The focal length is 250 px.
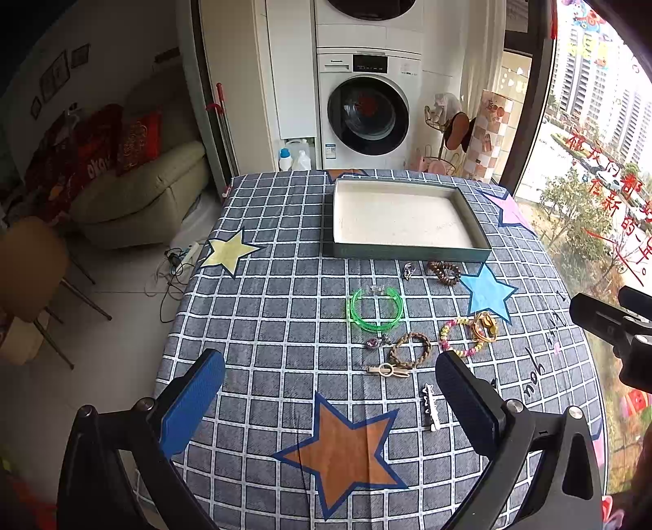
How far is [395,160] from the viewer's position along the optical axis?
1.53 m

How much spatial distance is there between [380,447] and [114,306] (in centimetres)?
146.7

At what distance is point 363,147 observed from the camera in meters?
1.38

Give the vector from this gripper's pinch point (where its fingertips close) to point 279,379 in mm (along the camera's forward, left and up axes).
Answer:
(174, 64, -96)

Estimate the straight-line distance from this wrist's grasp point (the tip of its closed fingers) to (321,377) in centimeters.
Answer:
19.7

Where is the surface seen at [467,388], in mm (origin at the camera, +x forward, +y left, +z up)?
(77, -52, -41)

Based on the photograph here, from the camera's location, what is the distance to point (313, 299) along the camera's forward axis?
380mm

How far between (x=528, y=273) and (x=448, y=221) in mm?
207

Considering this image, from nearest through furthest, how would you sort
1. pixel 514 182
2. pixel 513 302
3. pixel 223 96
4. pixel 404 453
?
1. pixel 404 453
2. pixel 513 302
3. pixel 223 96
4. pixel 514 182

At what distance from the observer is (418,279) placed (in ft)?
1.30

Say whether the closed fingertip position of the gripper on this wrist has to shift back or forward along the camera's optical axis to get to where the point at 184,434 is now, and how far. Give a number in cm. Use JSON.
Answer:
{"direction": "back", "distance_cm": 6.4}

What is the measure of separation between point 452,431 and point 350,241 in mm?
351

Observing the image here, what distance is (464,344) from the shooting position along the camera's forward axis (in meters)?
0.32

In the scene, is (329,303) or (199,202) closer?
(329,303)

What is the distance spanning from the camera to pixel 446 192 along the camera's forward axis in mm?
529

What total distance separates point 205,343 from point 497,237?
59.5 centimetres

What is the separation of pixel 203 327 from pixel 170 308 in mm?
865

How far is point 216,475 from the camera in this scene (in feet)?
0.72

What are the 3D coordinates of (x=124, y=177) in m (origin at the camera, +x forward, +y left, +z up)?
(0.920, 1.083, 0.539)

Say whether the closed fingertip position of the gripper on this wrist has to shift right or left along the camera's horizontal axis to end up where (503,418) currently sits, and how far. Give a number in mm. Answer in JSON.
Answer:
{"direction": "right", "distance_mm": 58}

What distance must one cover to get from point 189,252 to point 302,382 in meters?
1.19

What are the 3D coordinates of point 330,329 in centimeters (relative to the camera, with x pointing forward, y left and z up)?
(34.9, -0.3, -7.0)

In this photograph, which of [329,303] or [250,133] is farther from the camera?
[250,133]

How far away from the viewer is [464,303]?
1.195 ft

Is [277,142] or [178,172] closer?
[178,172]

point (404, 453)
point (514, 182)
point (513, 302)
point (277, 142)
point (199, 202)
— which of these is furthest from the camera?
point (199, 202)

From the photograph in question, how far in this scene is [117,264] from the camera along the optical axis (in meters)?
1.20
